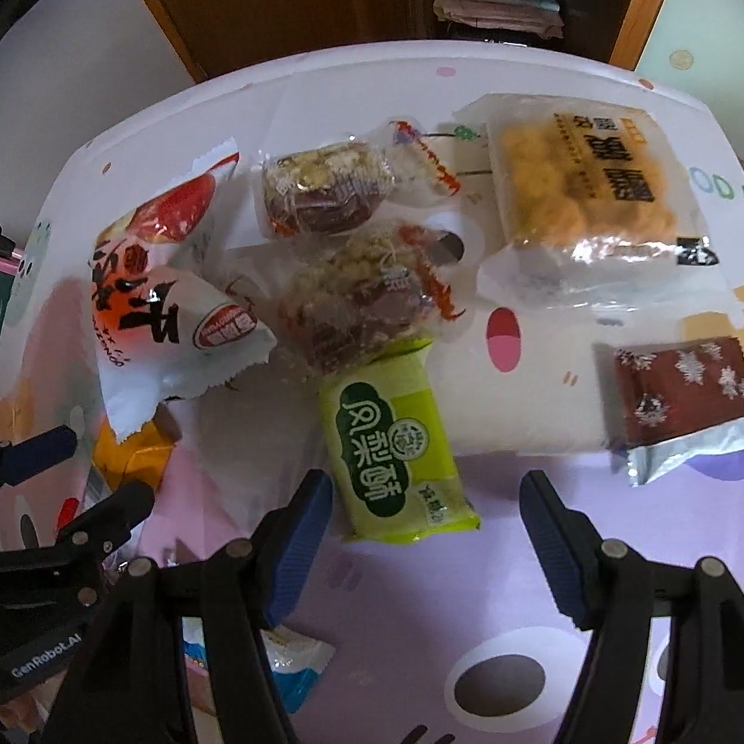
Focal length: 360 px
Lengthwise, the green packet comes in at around 6.1 cm.
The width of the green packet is 3.9 cm.
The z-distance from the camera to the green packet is 11.5 cm.
